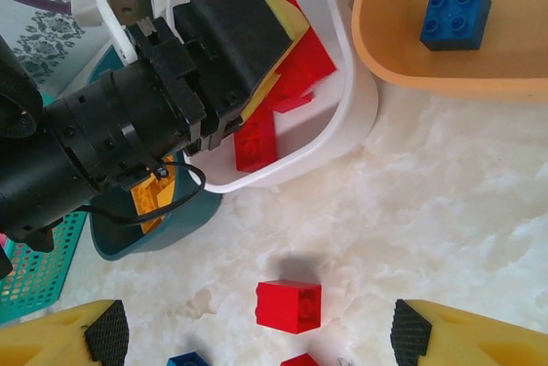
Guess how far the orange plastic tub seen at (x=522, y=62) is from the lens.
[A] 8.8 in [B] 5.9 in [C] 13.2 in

A

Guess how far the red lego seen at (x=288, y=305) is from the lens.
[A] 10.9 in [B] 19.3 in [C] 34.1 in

A

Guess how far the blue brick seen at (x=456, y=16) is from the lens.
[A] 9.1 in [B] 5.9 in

A

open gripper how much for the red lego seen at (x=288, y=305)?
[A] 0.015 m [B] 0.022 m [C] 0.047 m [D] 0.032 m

C

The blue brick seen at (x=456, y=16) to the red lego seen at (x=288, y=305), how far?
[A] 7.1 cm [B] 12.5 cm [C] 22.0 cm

C

